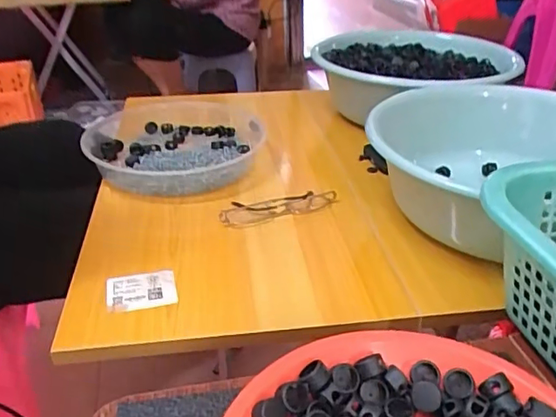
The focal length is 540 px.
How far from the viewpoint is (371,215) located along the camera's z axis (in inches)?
25.94

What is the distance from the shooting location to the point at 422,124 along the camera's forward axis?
649 millimetres

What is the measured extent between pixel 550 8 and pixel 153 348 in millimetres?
2419

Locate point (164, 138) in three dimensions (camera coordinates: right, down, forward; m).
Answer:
(-0.155, -0.096, 0.737)

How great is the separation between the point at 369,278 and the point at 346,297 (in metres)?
0.041

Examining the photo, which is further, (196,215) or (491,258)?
(196,215)

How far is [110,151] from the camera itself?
2.326ft

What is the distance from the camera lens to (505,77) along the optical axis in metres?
0.718

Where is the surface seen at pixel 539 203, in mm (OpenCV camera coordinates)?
(193, -4, 399)

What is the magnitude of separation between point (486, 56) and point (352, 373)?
2.372 feet

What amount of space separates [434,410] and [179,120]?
596 mm

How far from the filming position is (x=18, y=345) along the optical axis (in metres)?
0.846

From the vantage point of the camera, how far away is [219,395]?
32.8 centimetres

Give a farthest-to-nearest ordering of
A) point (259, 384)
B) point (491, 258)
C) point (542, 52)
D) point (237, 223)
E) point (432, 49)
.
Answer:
point (542, 52) → point (432, 49) → point (237, 223) → point (491, 258) → point (259, 384)

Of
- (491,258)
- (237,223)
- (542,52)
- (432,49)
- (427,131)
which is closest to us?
(491,258)

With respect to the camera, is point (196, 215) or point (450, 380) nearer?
point (450, 380)

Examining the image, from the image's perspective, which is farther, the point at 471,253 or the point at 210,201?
the point at 210,201

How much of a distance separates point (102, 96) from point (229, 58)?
508 millimetres

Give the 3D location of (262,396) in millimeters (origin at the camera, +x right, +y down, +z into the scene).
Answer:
(-8, 103, 295)

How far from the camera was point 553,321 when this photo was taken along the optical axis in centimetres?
33.3

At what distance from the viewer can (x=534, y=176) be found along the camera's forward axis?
388 millimetres

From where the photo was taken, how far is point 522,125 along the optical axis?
647mm

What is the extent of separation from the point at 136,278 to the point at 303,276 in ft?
0.672
